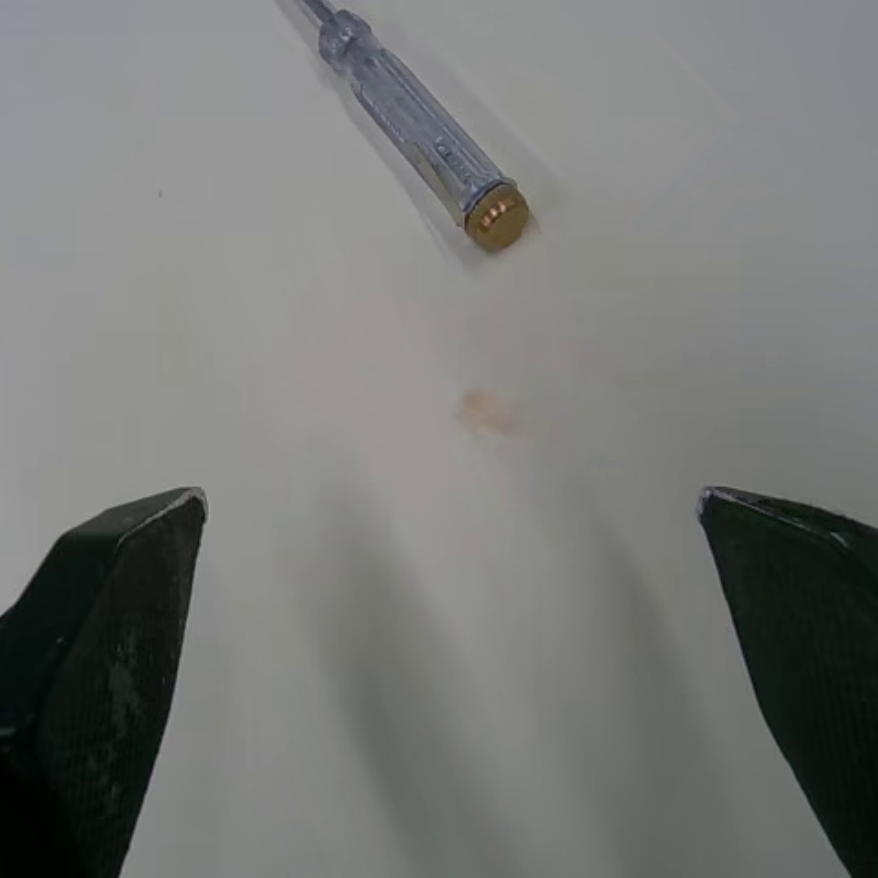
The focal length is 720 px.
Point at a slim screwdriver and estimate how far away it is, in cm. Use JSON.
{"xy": [417, 132], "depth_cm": 15.6}
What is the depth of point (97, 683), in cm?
6.5
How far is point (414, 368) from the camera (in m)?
0.149
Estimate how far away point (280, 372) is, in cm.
15.7
